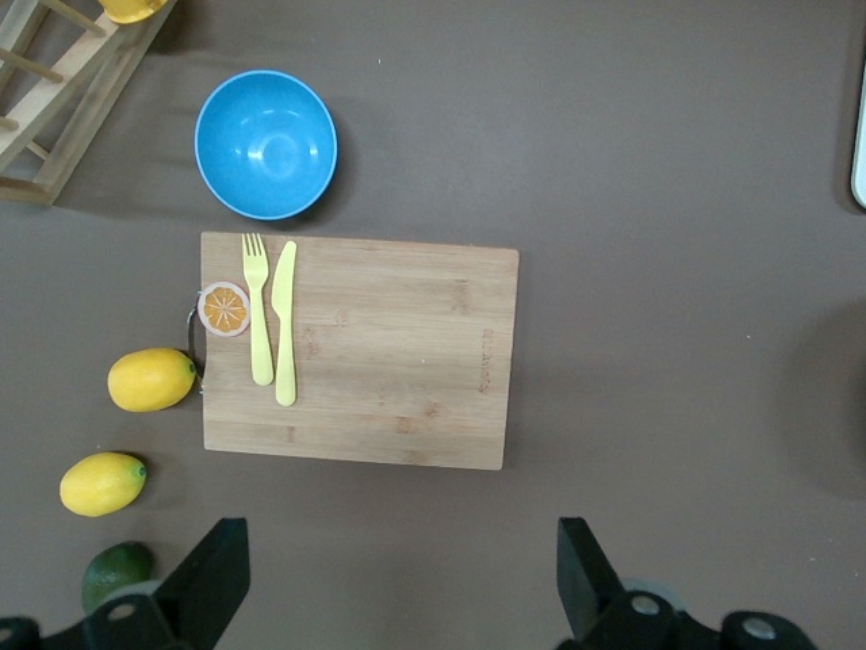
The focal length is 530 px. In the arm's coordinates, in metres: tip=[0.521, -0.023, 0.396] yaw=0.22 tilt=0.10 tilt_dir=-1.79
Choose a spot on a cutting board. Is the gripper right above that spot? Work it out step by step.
Cutting board: pixel (393, 352)
Spot straight below the gripper: (443, 322)
Error right in the image: about -0.054 m
Error up in the image: about -0.031 m
Image right, in the arm's axes = (cos(yaw), sin(yaw)) = (cos(0.22), sin(0.22)) = (0.976, 0.218)
Image up, in the arm's axes = (-sin(yaw), cos(yaw)) = (-0.218, 0.976)
Move = error right * image right + error up * image up = -0.054 * (0.976, 0.218) + (-0.031) * (-0.218, 0.976) = (-0.046, -0.042) m
Target = tip + move = (0.521, -0.023) + (-0.046, -0.042) = (0.475, -0.065) m
Distance to move = sqrt((-0.046)^2 + (-0.042)^2) = 0.062 m
Lined up (within 0.02 m)? 0.062 >= 0.02, so no
